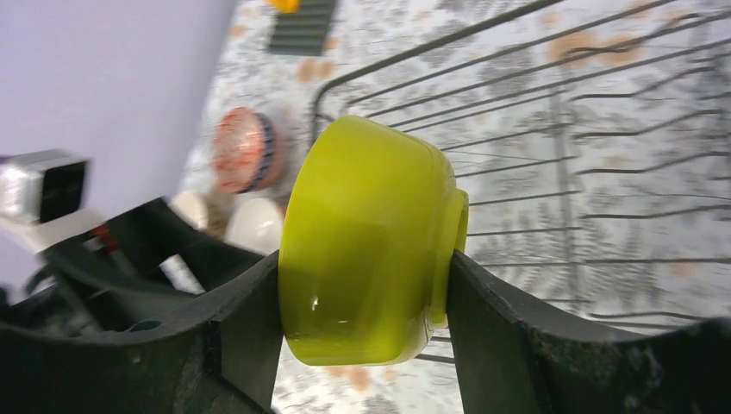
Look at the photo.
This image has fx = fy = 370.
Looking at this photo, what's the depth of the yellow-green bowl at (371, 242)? 11.8 centimeters
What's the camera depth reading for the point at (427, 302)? 12.9 centimeters
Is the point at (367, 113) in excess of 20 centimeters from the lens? yep
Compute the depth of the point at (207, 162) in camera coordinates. 68.2 centimeters
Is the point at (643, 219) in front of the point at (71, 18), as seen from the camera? yep
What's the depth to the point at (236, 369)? 8.8 centimeters
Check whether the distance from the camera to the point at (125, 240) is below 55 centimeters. yep
